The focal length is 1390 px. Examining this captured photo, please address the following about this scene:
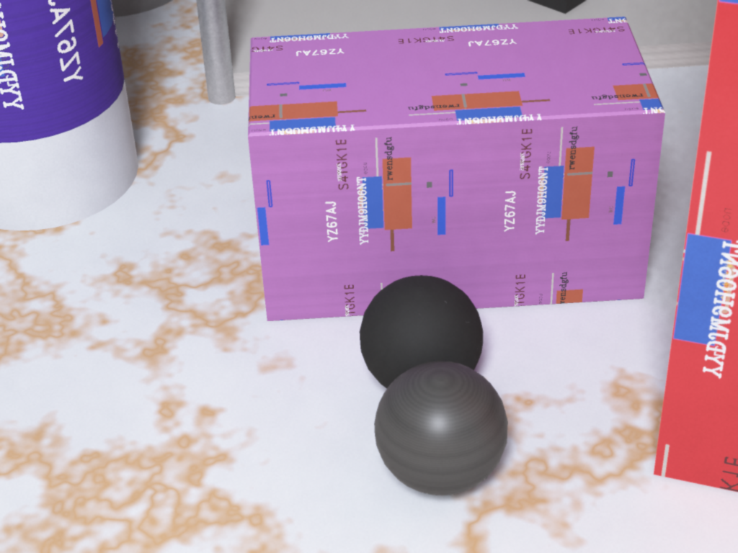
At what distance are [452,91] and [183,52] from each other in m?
0.220

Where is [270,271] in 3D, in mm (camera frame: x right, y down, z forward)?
(-33, -2, 471)

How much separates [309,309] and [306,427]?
0.174 ft

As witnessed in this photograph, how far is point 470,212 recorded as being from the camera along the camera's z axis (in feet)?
1.510

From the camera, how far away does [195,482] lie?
42.7 centimetres

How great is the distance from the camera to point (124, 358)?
1.554 feet

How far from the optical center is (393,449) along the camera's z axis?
15.80 inches

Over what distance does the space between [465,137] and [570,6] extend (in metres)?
0.211

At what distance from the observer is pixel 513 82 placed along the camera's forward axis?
0.456 meters

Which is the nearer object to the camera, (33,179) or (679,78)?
(33,179)

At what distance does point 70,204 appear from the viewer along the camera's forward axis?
1.742 feet

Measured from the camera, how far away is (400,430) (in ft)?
1.308

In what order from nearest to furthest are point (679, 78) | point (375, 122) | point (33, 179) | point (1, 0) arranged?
point (375, 122), point (1, 0), point (33, 179), point (679, 78)

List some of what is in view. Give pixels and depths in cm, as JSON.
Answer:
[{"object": "ball", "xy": [419, 327], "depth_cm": 42.7}]

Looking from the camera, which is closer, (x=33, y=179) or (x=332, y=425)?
(x=332, y=425)

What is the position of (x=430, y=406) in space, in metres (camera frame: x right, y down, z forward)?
(0.018, 0.037, 0.396)

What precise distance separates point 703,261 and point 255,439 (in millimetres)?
155

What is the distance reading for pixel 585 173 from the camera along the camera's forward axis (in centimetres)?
45.3
